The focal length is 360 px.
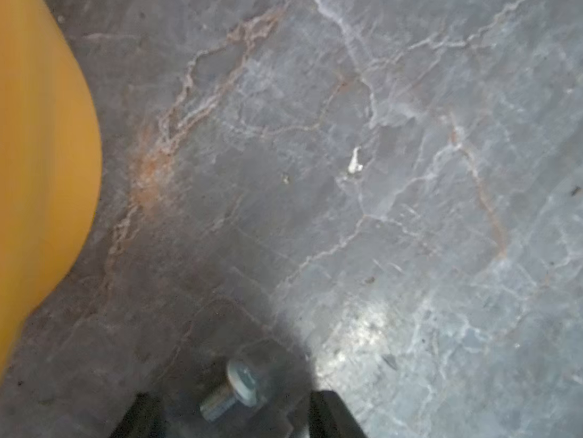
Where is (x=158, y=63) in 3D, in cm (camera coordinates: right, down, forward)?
(-3.4, -3.7, 8.5)

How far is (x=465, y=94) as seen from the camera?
10.8 centimetres

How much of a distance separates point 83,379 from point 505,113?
0.13m

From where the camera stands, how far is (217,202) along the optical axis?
0.300 feet

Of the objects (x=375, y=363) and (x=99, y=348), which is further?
(x=375, y=363)

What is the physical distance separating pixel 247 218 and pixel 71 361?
57mm

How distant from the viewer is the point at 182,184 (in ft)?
0.29

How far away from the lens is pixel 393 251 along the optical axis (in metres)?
0.10

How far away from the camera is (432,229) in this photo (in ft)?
0.35

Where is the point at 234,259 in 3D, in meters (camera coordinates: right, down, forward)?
(-0.016, 0.010, 0.094)

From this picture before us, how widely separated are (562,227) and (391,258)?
0.05 metres

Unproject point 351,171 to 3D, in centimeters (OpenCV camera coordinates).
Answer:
(1.5, -1.2, 10.1)

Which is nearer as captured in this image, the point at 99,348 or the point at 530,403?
the point at 99,348

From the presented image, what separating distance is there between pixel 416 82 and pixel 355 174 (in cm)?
2.8

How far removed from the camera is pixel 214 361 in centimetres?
9.4

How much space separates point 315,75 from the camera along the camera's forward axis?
0.10 metres

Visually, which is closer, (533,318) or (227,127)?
(227,127)

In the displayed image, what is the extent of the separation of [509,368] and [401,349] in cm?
3.4

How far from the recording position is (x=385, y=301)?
0.11 m

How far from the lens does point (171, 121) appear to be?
0.09 meters

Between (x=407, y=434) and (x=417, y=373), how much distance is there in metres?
0.02
